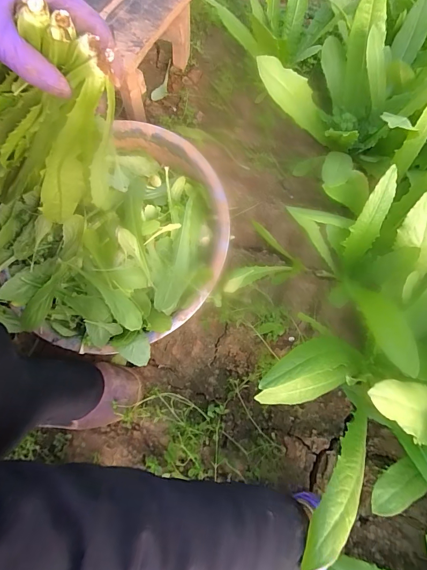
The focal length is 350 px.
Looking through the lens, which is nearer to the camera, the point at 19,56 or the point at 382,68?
the point at 19,56

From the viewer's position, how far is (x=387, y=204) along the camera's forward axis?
458mm

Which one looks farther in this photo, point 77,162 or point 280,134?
point 280,134

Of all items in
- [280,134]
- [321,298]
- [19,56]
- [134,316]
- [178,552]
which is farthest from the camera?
[280,134]

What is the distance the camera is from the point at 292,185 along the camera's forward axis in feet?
2.15

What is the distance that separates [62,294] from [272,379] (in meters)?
0.32

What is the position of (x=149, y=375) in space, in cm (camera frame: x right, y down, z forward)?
(-10.7, 14.5, 59.8)

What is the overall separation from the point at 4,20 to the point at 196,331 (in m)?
0.48

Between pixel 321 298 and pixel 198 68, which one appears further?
pixel 198 68

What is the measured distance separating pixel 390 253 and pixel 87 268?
0.43 meters

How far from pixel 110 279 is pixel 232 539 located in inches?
12.93

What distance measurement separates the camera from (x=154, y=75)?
71.8cm

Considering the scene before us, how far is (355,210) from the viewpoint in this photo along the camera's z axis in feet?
1.75

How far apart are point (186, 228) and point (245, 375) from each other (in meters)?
0.27

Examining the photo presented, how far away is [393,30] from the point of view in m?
0.56

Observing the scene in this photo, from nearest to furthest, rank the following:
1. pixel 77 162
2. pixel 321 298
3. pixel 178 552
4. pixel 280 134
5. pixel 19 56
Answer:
pixel 19 56, pixel 178 552, pixel 77 162, pixel 321 298, pixel 280 134

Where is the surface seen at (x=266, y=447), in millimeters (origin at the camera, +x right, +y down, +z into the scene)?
(81, 245, 576)

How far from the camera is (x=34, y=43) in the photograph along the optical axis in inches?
8.74

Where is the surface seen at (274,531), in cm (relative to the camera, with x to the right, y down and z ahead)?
(5.4, 21.5, 34.2)

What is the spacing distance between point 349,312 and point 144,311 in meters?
0.33

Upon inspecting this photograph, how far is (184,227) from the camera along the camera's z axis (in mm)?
531

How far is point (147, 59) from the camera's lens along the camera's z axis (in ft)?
2.34

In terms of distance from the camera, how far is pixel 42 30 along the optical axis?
214mm
